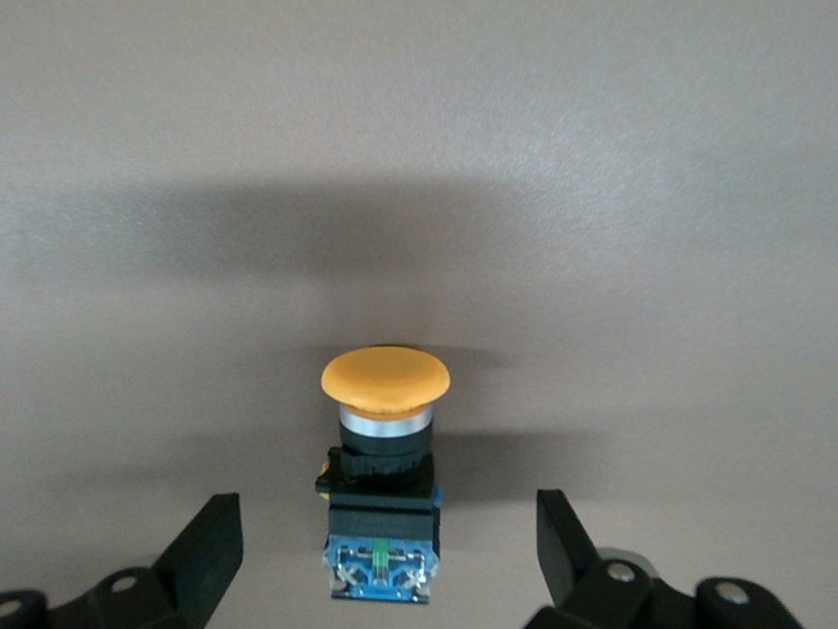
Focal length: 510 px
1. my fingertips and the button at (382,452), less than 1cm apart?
No
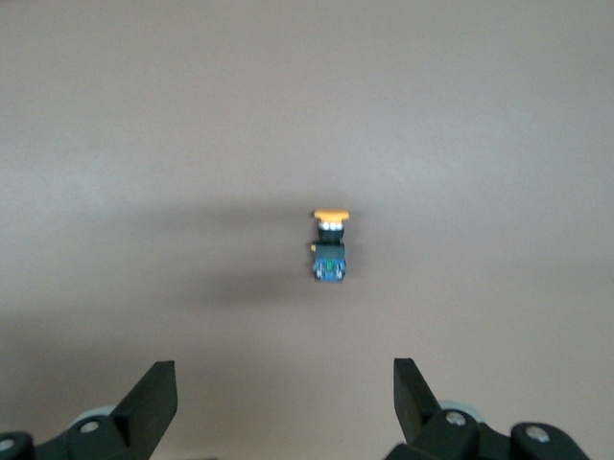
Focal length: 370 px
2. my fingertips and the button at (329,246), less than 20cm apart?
No
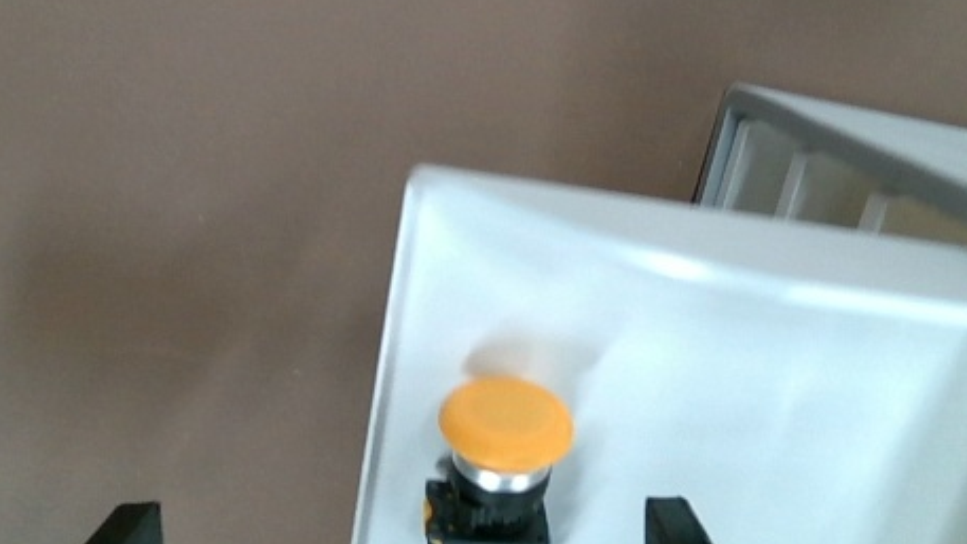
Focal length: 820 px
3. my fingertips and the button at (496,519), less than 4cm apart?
No
